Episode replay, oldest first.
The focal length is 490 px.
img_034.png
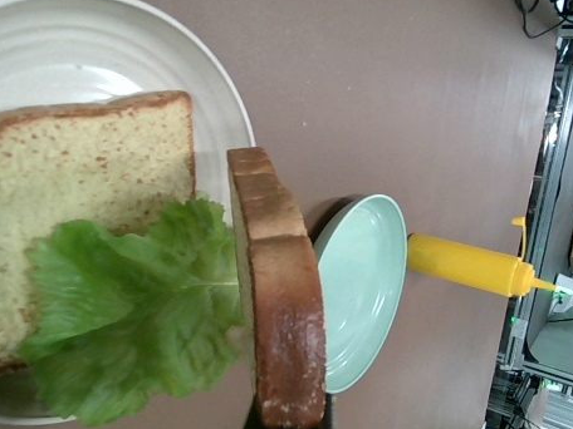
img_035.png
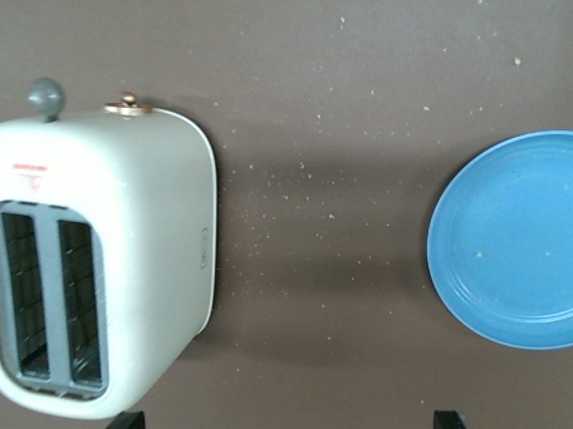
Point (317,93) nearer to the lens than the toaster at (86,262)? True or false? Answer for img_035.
False.
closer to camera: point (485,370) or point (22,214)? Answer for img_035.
Weighing point (485,370) against point (22,214) for camera distance, the nearer is point (22,214).
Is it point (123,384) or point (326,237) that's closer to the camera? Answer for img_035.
In the depth comparison of point (123,384) and point (326,237), the closer one is point (123,384).
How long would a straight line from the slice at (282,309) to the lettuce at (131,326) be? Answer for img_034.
The distance from the slice at (282,309) to the lettuce at (131,326) is 4.5 inches.
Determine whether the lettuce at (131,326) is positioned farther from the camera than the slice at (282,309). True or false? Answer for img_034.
True.
